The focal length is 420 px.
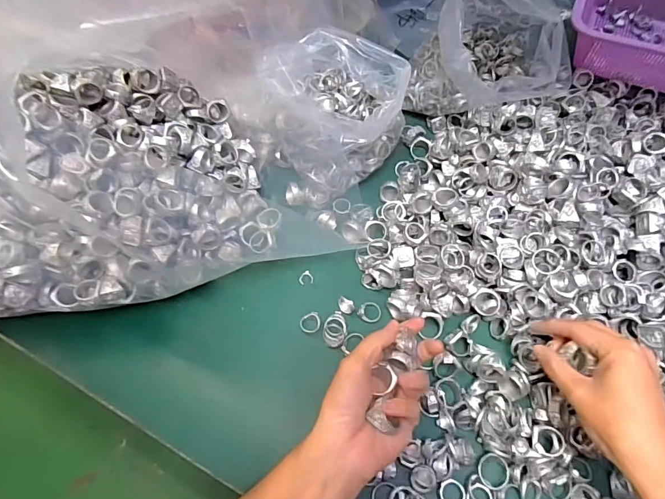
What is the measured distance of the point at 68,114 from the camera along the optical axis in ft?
1.395

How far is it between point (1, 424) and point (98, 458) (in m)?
0.295

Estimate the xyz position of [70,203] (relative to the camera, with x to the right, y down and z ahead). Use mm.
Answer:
(-243, -43, 405)

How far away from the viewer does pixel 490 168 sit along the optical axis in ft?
1.498

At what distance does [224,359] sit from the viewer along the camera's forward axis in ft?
1.419

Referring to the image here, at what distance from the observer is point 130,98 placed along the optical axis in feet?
1.469

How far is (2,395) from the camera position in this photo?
44.49 inches

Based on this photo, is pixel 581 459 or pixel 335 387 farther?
pixel 581 459

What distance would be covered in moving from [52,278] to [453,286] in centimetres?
37.4

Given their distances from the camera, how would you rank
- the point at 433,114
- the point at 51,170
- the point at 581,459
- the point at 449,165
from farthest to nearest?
the point at 433,114 > the point at 449,165 > the point at 51,170 > the point at 581,459

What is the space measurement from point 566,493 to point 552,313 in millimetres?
149

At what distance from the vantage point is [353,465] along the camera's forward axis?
29.6 centimetres

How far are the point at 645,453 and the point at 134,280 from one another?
41.7 centimetres

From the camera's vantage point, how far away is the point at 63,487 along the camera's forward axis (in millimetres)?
1025

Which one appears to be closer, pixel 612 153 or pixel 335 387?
pixel 335 387

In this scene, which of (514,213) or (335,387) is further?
(514,213)

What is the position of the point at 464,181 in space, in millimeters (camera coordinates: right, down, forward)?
(149, -76, 465)

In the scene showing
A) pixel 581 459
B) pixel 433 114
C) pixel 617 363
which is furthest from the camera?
pixel 433 114

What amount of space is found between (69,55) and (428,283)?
466 millimetres

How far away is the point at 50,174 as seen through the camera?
0.414 m

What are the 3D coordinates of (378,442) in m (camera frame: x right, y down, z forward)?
(0.034, 0.139, 0.308)

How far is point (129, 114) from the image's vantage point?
0.442 metres

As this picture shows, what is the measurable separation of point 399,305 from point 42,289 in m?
0.330
